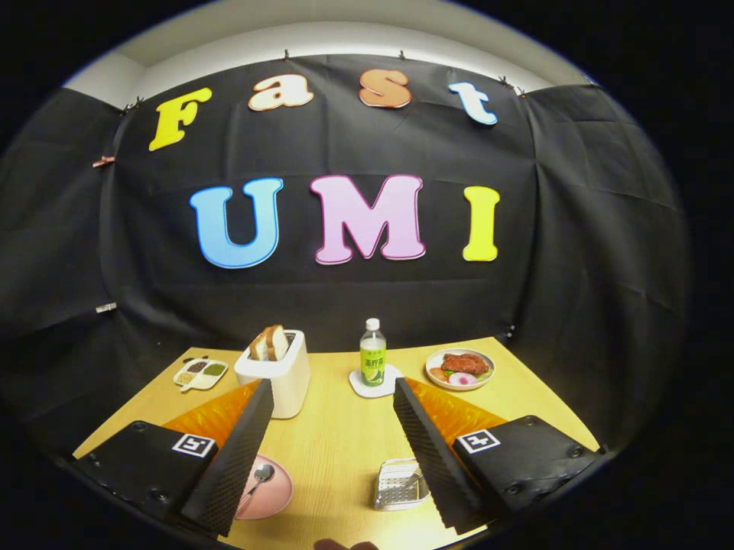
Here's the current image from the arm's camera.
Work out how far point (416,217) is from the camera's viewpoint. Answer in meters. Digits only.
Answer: 0.773
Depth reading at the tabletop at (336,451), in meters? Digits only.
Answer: 0.361
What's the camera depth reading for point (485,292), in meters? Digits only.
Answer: 0.875
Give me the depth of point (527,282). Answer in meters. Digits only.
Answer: 0.900
